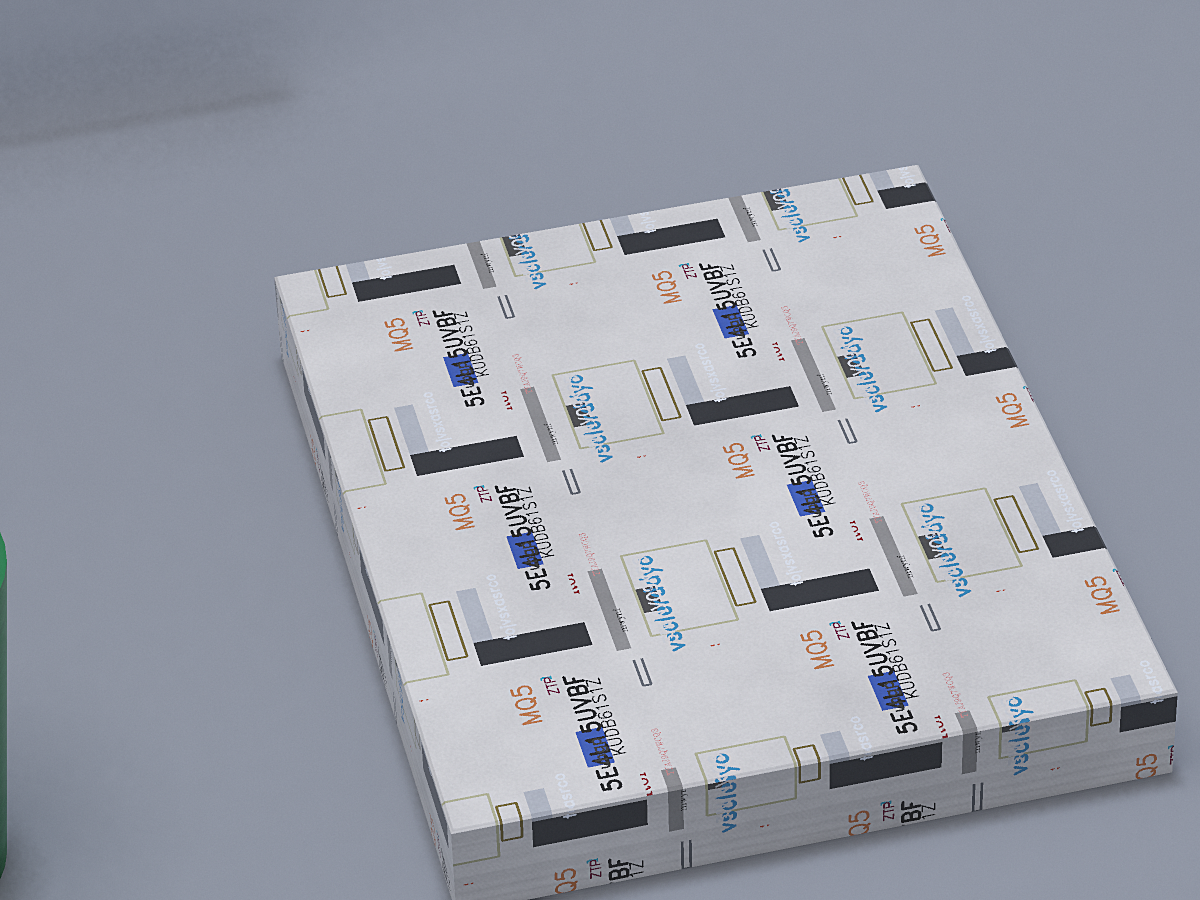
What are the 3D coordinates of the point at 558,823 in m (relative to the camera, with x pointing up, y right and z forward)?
(-0.091, -0.010, 1.194)

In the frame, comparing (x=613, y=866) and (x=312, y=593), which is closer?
(x=613, y=866)

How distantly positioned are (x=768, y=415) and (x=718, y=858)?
14.0 cm

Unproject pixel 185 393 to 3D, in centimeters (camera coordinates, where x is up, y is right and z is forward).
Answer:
(1.6, -11.5, 135.9)

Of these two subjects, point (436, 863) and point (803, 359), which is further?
point (803, 359)

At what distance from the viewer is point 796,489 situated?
1278 millimetres

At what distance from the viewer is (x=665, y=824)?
3.947ft

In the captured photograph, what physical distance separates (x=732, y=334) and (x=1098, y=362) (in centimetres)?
10.7

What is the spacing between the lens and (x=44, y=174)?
4.710 ft

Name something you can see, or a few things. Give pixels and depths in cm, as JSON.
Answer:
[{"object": "box", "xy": [711, 537], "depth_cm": 126.4}]

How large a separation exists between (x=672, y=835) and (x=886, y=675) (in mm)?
68

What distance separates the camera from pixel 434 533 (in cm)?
126.8

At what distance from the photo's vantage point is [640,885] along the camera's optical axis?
3.976 feet

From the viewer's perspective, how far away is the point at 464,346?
1325mm

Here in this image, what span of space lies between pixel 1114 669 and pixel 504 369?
0.20m

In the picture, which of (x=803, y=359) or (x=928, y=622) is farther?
(x=803, y=359)

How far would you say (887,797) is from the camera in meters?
1.22

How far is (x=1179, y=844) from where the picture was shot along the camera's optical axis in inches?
47.94
